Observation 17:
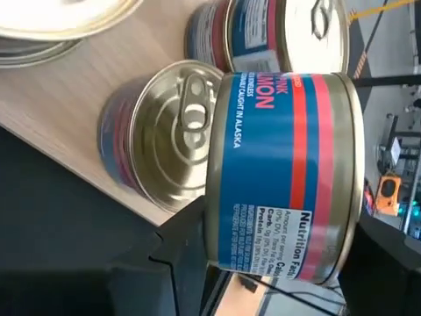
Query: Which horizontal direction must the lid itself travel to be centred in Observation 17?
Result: Right
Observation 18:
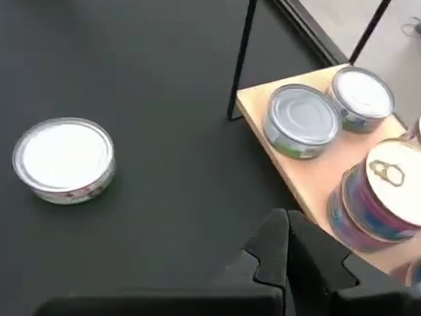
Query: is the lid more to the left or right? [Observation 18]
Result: Right
